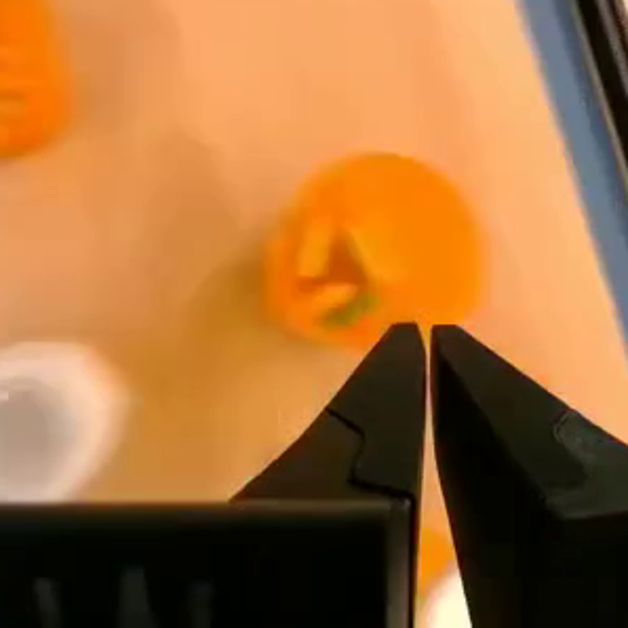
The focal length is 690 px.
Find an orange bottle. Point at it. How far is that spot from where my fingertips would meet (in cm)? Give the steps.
Where the fingertips would meet: pixel (441, 360), depth ≈ 10.9 cm
Orange bottle: pixel (369, 266), depth ≈ 20.5 cm
Forward = object depth − fingertip depth = 20.5 − 10.9 = 9.6 cm
Right of the fingertips ≈ -1.2 cm
Down from the fingertips ≈ -1.2 cm
Distance = √(forward² + right² + down²) = √(9.6² + (-1.2)² + (-1.2)²) = 9.7 cm
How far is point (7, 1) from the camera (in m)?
0.187
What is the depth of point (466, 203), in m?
0.225
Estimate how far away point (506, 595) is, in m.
0.069
